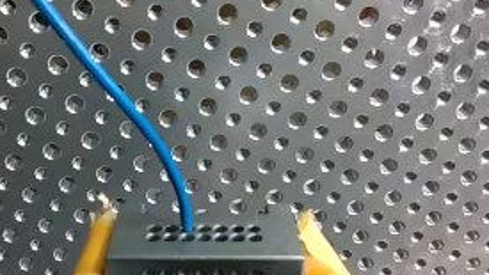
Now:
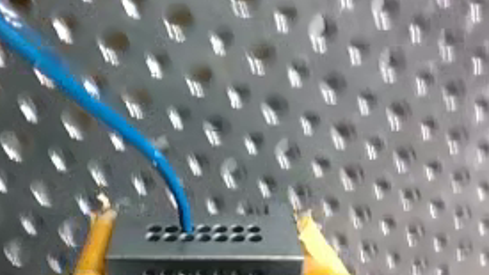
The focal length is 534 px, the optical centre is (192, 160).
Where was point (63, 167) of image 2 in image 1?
[250, 191]
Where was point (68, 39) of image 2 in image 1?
[272, 118]
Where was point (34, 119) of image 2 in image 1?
[242, 161]
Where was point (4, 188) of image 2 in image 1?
[213, 201]
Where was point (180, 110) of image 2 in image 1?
[328, 164]
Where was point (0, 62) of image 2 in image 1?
[232, 128]
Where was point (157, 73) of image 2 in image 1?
[319, 141]
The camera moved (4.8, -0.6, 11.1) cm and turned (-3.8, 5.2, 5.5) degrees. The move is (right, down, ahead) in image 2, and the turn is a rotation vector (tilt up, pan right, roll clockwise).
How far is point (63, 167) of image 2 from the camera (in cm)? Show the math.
In image 1: (250, 191)
Lens distortion: small
With the camera's turn undone = (250, 191) rotated by (3.8, -5.2, -5.5) degrees = (202, 152)
Parallax in x = 202 - 63 = 139 px
Pixels from centre = 202 - 192 = 10 px
Depth = (focal length * move right - pixels from centre * move ahead) / parallax = (534 * 4.8 - 10 * 11.1) / 139 = (2563.2 - 111) / 139 = 2452.2 / 139 = 17.6 cm
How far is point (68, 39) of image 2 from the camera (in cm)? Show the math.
In image 1: (272, 118)
Lens distortion: small
With the camera's turn undone = (272, 118) rotated by (3.8, -5.2, -5.5) degrees = (217, 78)
Parallax in x = 217 - 68 = 149 px
Pixels from centre = 217 - 192 = 25 px
Depth = (focal length * move right - pixels from centre * move ahead) / parallax = (534 * 4.8 - 25 * 11.1) / 149 = (2563.2 - 277.5) / 149 = 2285.7 / 149 = 15.3 cm
